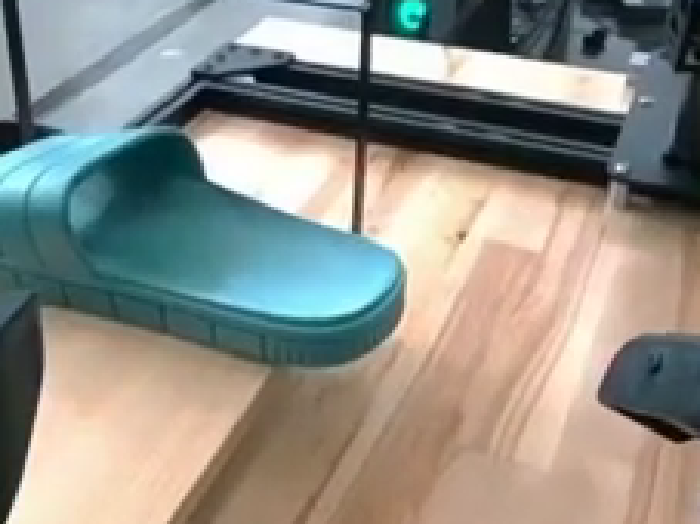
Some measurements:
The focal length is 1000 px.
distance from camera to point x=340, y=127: 29.2 in
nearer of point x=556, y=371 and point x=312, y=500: point x=312, y=500
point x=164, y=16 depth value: 131.1 in
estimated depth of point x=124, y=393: 17.5 in
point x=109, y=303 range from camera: 18.6 in
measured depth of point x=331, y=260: 18.6 in
